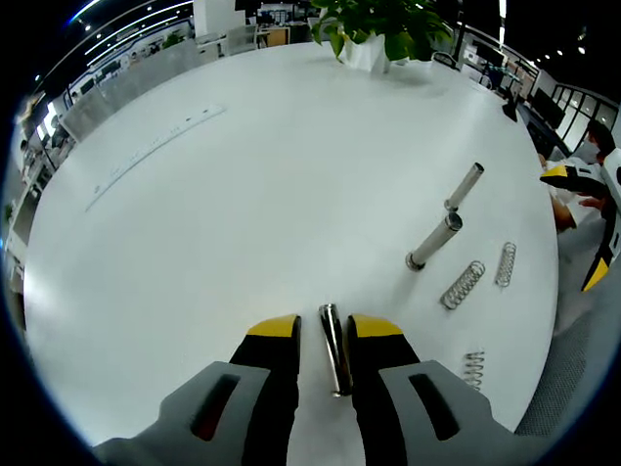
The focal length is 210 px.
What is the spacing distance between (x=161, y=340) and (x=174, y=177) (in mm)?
176

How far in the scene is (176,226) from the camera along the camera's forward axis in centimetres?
16.6

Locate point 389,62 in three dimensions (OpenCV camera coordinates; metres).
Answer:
(0.216, -0.476, 0.399)

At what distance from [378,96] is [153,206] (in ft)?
1.36

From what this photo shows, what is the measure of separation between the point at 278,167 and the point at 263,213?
5.9 cm

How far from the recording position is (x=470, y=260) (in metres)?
0.15

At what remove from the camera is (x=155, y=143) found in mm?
247

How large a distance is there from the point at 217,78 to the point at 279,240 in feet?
1.79

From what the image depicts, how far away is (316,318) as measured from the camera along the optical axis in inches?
5.14

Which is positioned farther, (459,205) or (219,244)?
(459,205)

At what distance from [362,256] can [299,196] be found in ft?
0.25

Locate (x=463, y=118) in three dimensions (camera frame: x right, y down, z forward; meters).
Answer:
(0.347, -0.260, 0.323)

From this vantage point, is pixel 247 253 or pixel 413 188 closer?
pixel 247 253

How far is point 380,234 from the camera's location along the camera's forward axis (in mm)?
164

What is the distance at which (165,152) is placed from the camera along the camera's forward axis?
0.754 ft

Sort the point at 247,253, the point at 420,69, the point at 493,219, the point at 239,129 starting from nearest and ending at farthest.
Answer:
1. the point at 247,253
2. the point at 493,219
3. the point at 239,129
4. the point at 420,69

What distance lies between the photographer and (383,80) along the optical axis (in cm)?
39.5

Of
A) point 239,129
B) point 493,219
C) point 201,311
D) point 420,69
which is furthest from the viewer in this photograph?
point 420,69

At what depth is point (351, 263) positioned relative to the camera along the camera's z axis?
0.15 metres

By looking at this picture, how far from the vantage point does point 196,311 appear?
0.13 metres

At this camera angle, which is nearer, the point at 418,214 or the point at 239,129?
the point at 418,214

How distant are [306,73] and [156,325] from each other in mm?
542

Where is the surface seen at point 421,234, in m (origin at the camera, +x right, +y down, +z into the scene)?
(0.097, 0.002, 0.165)
